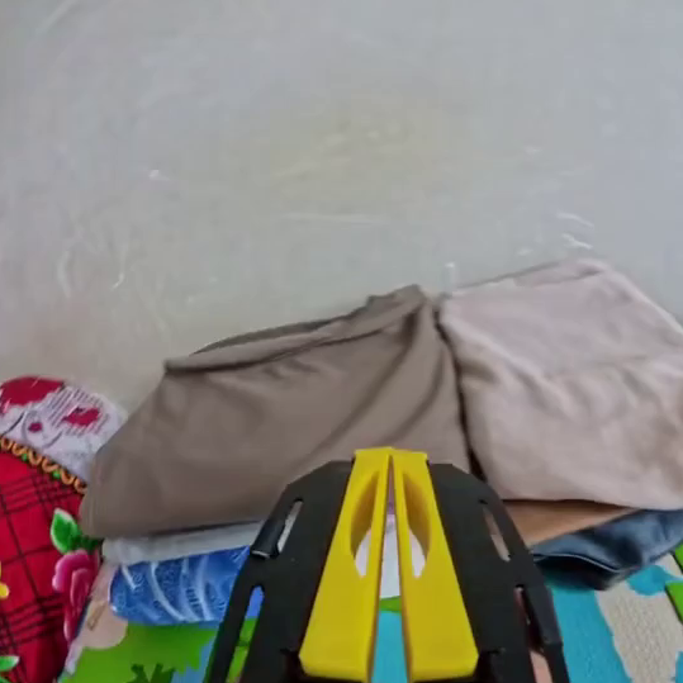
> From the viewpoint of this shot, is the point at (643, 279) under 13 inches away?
no
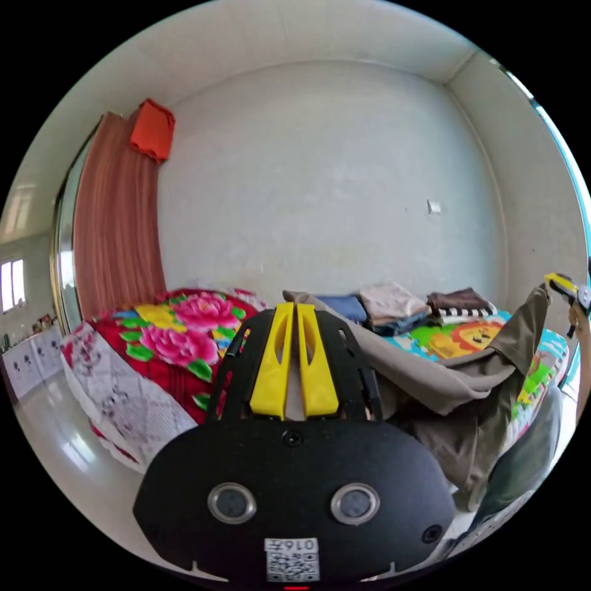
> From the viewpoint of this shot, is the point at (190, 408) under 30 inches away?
yes
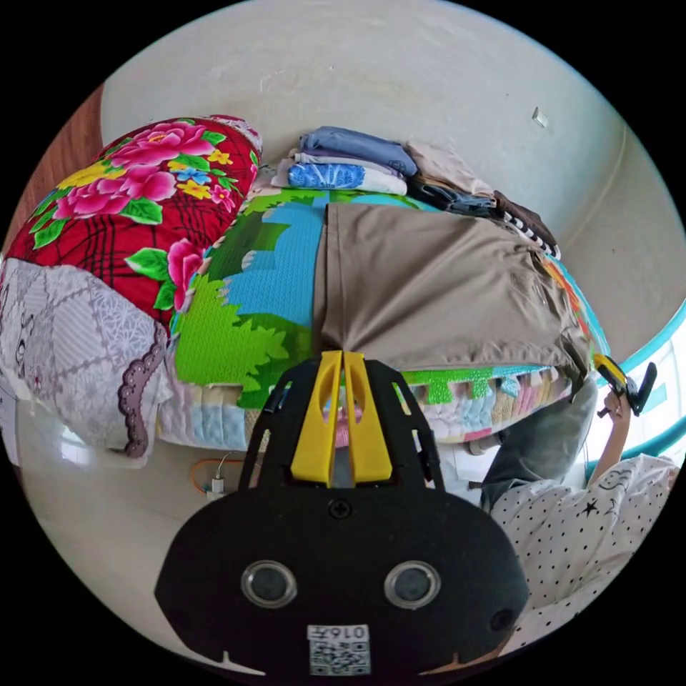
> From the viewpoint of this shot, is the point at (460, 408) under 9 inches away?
no
